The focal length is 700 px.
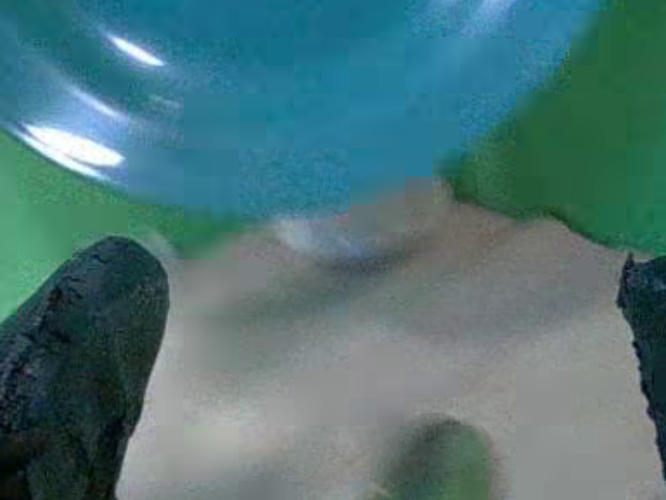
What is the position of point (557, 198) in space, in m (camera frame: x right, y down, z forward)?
(0.123, -0.029, 0.378)

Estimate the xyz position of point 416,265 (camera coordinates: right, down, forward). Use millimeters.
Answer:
(49, 9, 411)

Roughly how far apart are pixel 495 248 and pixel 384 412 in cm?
13.3

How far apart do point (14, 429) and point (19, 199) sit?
0.399m

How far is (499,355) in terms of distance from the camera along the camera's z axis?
32.7 cm

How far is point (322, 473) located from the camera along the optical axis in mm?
296

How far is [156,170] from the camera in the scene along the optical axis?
24.0cm

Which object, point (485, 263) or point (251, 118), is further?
point (485, 263)

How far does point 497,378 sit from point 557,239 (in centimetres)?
11.0

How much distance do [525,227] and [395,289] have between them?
8.6 cm

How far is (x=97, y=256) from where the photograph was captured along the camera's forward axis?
8.9 centimetres

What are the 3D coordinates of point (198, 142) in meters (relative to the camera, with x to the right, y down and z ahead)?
(-0.047, -0.038, 0.247)

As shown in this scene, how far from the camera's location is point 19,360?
0.225 feet

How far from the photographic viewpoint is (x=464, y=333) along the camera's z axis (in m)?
0.349

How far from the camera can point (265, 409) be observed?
1.123 ft

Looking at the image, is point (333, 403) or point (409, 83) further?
point (333, 403)

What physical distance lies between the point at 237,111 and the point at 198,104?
0.047ft

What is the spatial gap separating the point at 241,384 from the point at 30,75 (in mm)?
191

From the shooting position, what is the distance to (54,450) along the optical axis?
0.227ft

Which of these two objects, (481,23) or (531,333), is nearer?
(481,23)

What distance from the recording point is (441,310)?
1.212 feet
